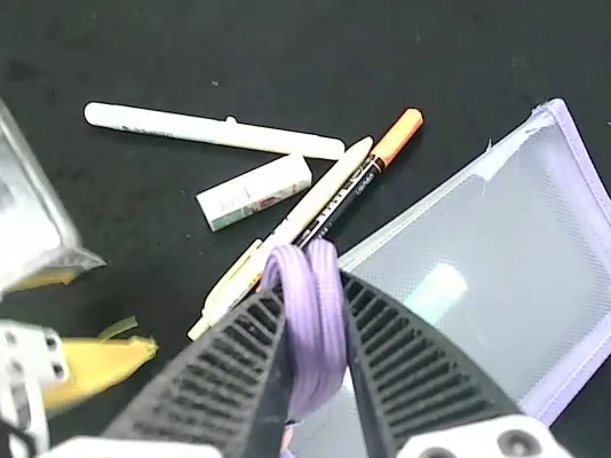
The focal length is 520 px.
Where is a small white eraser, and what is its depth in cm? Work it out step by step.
Location: (232, 200)
Opposite edges: (203, 214), (306, 167)
Size in the image = sqrt((306 - 203)^2 + (214 - 167)^2) = 113 px
Physical size: about 5.9 cm
Depth = focal length * physical size / size in the image = 520 * 5.9 / 113 = 27.2 cm
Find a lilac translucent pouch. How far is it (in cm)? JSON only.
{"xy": [517, 258], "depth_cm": 28.7}
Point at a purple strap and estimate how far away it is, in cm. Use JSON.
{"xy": [311, 278], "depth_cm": 12.3}
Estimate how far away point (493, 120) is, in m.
0.32
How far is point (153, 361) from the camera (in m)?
0.25
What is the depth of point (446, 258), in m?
0.28
